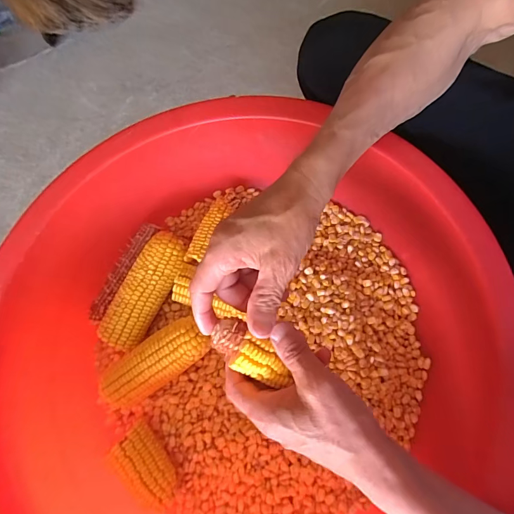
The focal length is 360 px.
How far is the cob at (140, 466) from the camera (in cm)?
38.8
